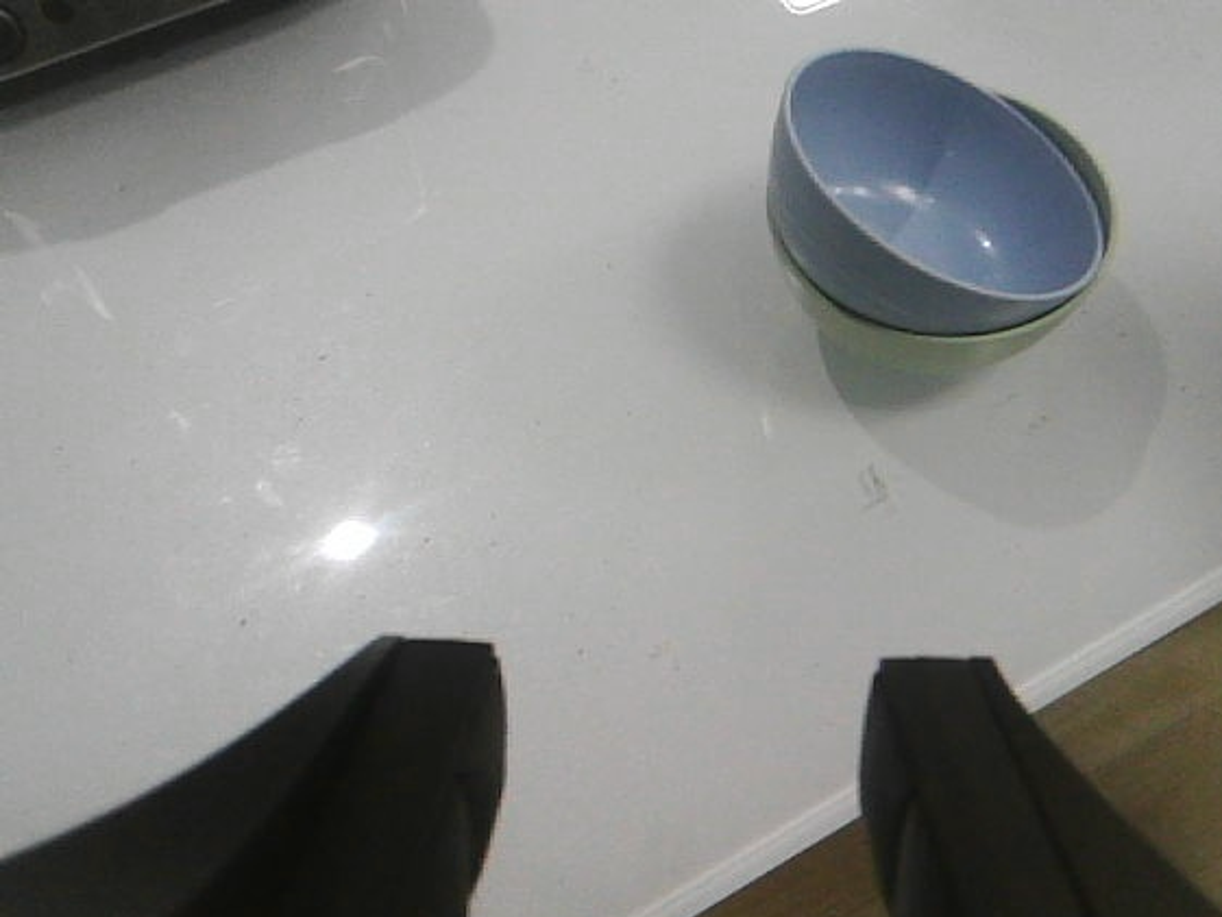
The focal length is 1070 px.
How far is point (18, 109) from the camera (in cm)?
53.2
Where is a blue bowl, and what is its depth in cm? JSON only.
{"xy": [926, 205], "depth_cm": 45.9}
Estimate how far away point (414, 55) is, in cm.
54.3
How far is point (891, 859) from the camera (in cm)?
10.2
